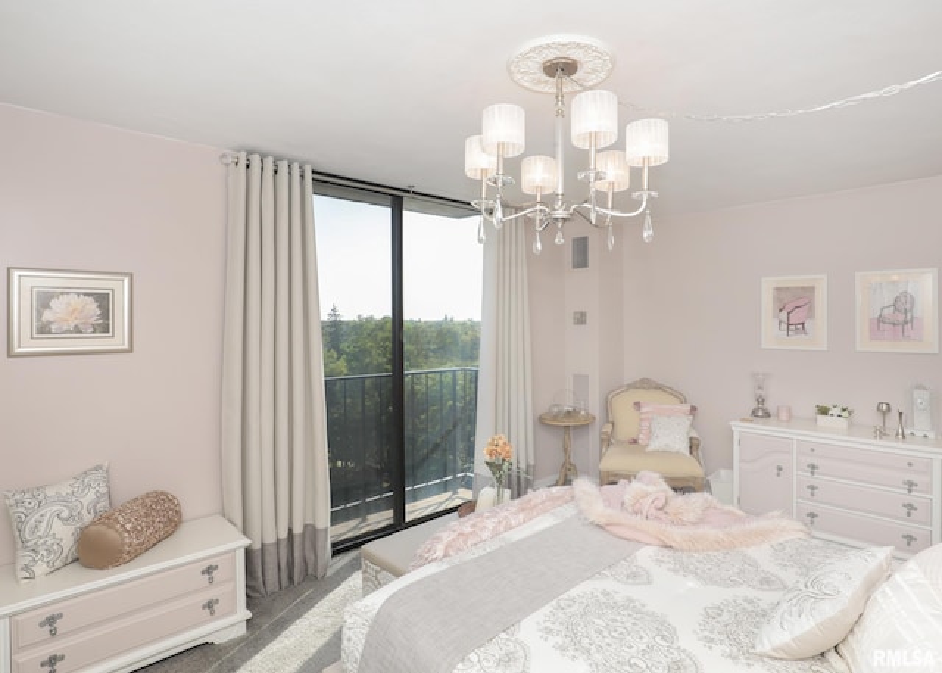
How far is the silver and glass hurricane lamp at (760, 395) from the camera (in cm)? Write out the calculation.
Opposite edges: (760, 372), (760, 419)
Real size ≈ 38.4 cm
Apparent size = 419 - 372 = 47 px
Focal length ≈ 530 px
Distance from the camera = focal length * real size / apparent size = 530 * 38.4 / 47 = 433.0 cm
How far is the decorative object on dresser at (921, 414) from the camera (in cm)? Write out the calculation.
Opposite edges: (922, 384), (922, 438)
Real size ≈ 36.0 cm
Apparent size = 438 - 384 = 54 px
Distance from the camera = focal length * real size / apparent size = 530 * 36.0 / 54 = 353.3 cm
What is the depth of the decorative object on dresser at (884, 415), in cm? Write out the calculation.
Opposite edges: (884, 401), (884, 436)
Real size ≈ 24.2 cm
Apparent size = 436 - 401 = 35 px
Distance from the camera = focal length * real size / apparent size = 530 * 24.2 / 35 = 366.5 cm
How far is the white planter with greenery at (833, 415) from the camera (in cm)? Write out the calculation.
Opposite edges: (815, 413), (851, 413)
Real size ≈ 26.6 cm
Apparent size = 851 - 815 = 36 px
Distance from the camera = focal length * real size / apparent size = 530 * 26.6 / 36 = 391.6 cm
